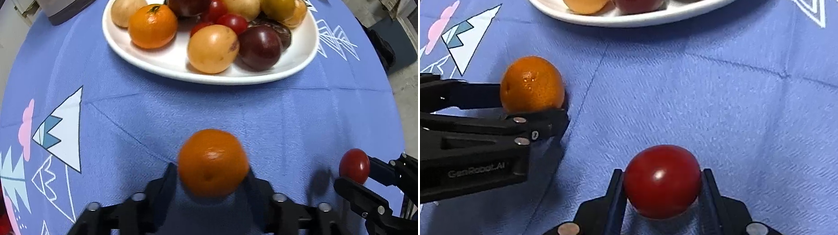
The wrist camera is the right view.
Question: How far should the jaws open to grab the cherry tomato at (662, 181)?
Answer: about 0.032 metres

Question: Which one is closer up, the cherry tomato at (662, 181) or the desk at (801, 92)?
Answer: the cherry tomato

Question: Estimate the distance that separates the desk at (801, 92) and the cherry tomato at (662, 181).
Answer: about 0.117 metres

